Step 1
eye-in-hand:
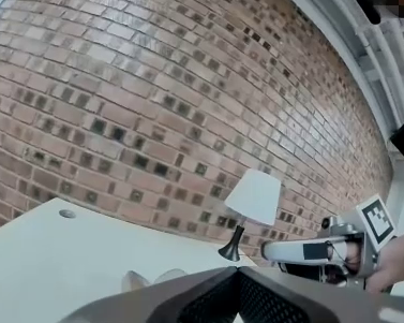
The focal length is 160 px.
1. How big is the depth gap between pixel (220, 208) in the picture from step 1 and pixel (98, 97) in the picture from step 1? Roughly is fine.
144 mm
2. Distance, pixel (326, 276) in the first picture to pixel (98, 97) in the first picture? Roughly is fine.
764 mm
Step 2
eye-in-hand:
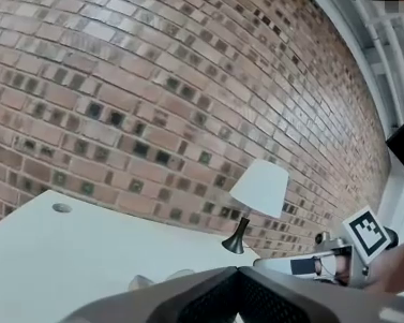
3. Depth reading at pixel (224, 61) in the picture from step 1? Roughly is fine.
653 mm
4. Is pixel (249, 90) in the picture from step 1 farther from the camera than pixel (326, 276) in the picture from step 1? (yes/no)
yes
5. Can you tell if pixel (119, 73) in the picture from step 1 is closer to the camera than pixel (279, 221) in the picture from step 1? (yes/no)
yes
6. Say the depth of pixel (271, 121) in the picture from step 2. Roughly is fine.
684 mm
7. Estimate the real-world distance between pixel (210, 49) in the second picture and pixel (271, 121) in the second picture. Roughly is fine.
392 mm
